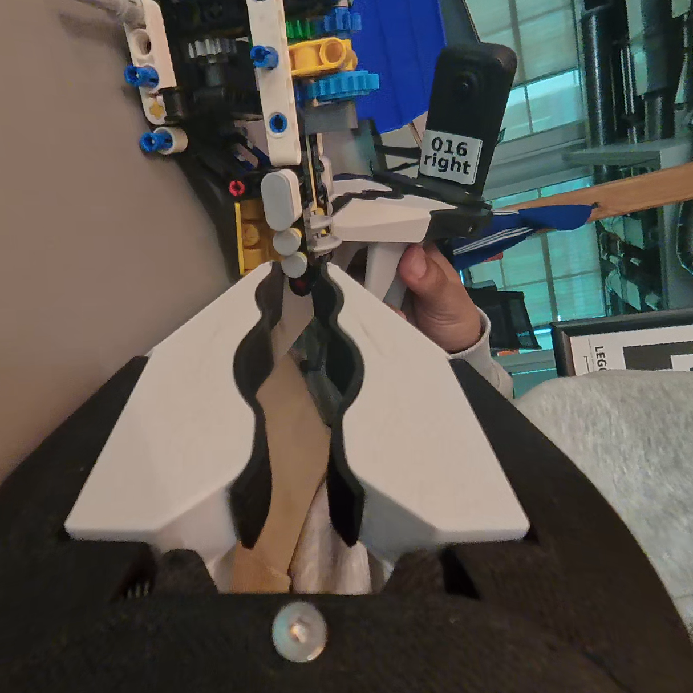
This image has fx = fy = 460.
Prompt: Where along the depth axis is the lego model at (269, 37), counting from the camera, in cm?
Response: Approx. 11.1 cm.

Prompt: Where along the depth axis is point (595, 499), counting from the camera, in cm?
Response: Approx. 7.4 cm.

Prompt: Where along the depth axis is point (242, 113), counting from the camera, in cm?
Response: Approx. 12.8 cm.

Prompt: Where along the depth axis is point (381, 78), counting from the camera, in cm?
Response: Approx. 42.8 cm.

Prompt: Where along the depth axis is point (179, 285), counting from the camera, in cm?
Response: Approx. 13.0 cm.

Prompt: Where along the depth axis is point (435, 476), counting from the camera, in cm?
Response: Approx. 7.5 cm.

